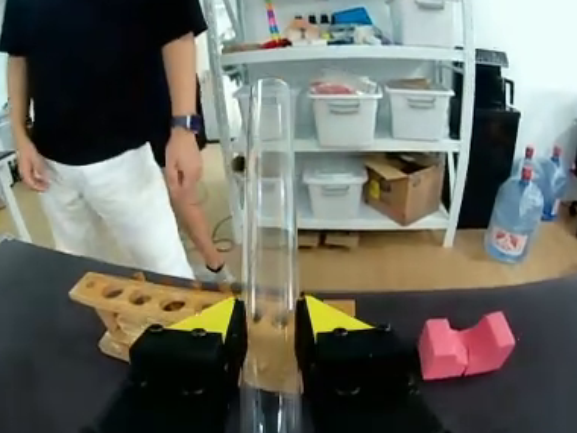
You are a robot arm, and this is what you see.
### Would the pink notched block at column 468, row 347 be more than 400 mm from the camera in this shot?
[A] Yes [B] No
[B] No

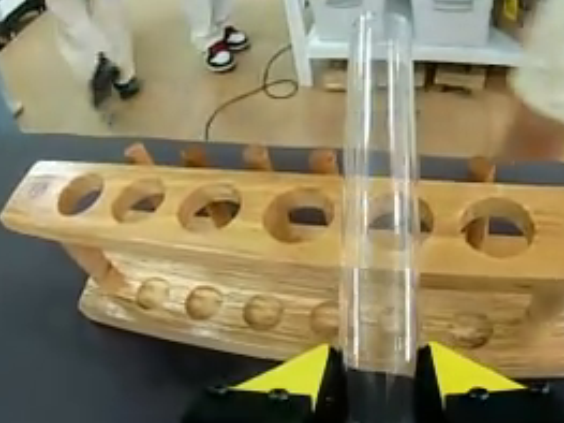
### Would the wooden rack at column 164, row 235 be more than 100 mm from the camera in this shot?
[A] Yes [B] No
[A] Yes

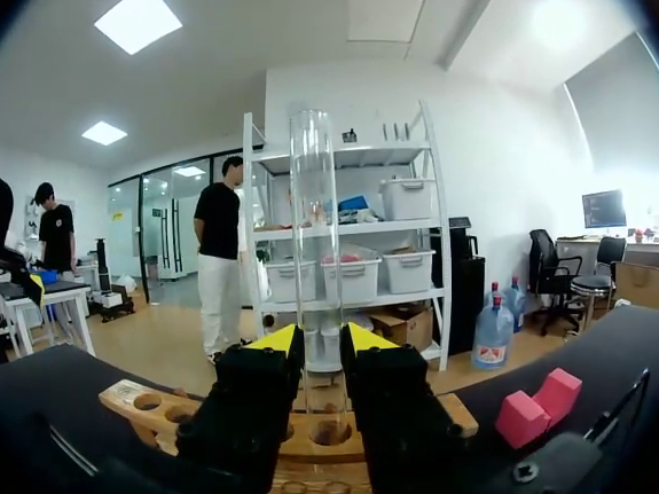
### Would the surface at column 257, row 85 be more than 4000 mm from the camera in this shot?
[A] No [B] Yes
[A] No

